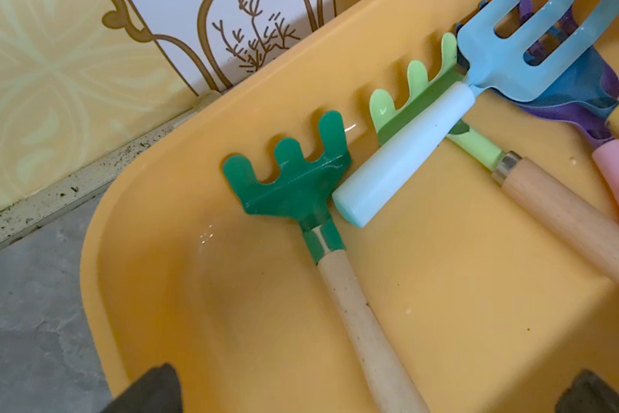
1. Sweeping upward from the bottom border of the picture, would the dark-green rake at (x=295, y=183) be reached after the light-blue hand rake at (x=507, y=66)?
no
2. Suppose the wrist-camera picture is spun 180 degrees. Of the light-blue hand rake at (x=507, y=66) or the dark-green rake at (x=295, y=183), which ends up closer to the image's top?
the dark-green rake
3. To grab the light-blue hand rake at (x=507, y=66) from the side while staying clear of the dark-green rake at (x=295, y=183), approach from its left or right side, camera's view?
right
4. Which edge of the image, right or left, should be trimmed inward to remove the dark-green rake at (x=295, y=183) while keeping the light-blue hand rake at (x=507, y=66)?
left
